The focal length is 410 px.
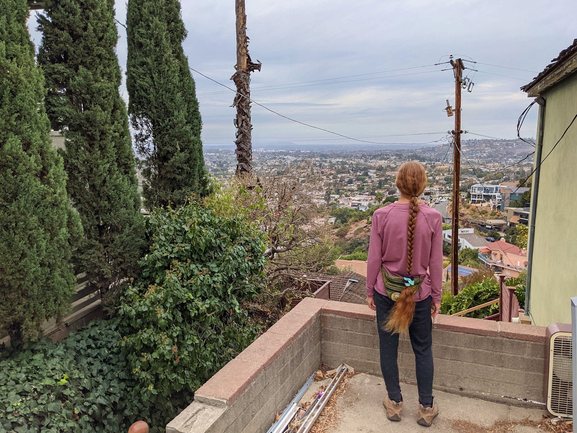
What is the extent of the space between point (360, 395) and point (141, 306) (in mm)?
2405

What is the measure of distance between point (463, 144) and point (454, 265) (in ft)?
15.7

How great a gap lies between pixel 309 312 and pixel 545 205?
4569mm

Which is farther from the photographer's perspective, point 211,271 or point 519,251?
point 519,251

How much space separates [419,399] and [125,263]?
3804 mm

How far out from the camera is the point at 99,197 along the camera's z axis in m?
5.00

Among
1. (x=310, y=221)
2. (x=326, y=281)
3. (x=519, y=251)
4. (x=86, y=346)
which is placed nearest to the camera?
(x=86, y=346)

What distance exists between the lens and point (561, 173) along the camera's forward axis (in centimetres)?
533

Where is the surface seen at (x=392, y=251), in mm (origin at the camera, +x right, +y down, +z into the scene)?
(711, 239, 2769)

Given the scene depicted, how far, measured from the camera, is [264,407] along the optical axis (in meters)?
2.86

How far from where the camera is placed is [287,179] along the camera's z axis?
9395 millimetres

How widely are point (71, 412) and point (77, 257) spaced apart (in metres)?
1.84

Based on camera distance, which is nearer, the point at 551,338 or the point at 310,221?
the point at 551,338

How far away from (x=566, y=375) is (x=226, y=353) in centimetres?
352

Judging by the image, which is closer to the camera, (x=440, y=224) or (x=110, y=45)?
(x=440, y=224)

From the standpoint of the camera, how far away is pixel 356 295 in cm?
1693

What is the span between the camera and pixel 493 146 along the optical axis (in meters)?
24.9

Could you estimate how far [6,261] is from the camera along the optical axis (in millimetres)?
3664

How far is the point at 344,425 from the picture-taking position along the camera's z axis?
302 cm

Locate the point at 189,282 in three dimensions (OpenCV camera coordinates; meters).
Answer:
(-1.14, 0.75, 4.66)

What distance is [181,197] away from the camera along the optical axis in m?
6.78

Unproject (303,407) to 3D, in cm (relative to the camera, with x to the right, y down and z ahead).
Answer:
(12, 151, 322)

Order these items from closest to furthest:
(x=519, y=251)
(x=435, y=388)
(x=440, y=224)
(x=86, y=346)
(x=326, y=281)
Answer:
(x=440, y=224) < (x=435, y=388) < (x=86, y=346) < (x=326, y=281) < (x=519, y=251)
